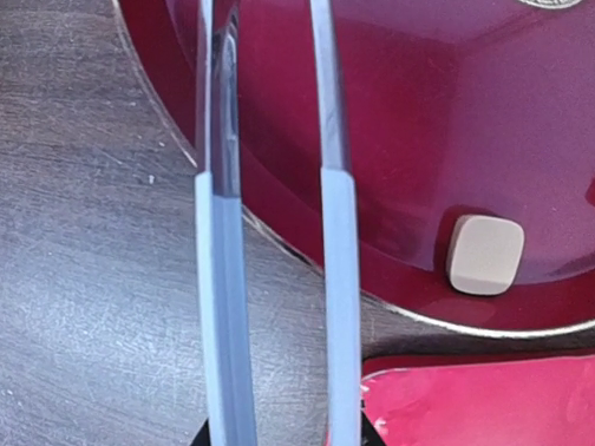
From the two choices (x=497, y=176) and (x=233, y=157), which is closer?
(x=233, y=157)

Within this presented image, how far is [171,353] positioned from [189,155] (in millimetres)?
87

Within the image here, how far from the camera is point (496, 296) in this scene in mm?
131

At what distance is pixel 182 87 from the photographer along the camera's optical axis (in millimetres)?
112

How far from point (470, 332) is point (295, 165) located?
0.078 meters

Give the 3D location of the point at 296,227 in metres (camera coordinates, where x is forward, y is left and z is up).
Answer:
(0.120, 0.000, -0.001)

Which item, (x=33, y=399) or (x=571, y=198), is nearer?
(x=571, y=198)

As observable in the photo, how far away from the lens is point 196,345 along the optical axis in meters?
0.150

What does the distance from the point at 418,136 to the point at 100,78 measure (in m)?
0.115

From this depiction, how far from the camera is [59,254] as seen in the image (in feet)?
0.469

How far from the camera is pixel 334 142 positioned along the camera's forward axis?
6.3cm

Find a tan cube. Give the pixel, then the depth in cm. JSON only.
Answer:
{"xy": [486, 254], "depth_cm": 12.6}

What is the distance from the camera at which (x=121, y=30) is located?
0.098 m

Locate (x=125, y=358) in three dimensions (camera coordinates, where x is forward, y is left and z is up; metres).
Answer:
(0.153, 0.072, -0.058)

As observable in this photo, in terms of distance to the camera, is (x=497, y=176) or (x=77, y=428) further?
(x=77, y=428)

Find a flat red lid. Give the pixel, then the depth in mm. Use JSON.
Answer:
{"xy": [512, 426], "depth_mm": 157}

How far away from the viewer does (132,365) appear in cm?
15.3

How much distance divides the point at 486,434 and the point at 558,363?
0.155ft

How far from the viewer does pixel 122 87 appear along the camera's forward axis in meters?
0.128
